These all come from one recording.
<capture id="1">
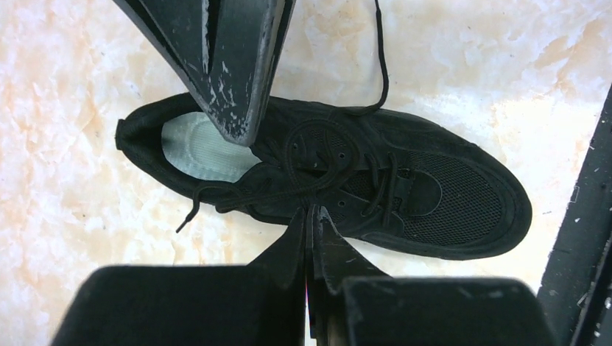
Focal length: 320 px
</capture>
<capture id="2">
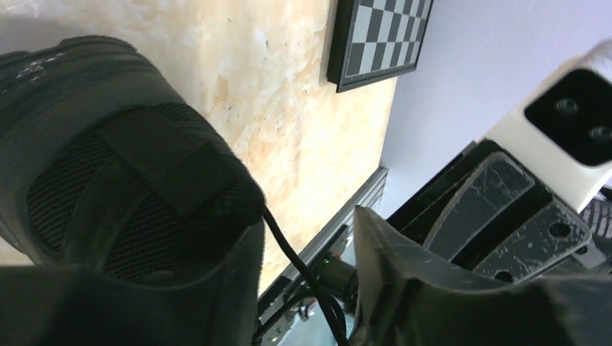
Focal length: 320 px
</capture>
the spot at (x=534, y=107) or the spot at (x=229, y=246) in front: The spot at (x=229, y=246)
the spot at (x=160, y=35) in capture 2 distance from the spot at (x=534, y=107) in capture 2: 19.8 centimetres
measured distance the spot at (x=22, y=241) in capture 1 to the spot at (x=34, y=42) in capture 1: 23.1 centimetres
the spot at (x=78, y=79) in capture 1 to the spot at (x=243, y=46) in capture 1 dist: 33.2 centimetres
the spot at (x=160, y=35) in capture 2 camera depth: 17.7 centimetres
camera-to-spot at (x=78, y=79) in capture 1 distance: 35.5 centimetres
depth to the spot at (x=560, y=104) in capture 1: 23.4 centimetres
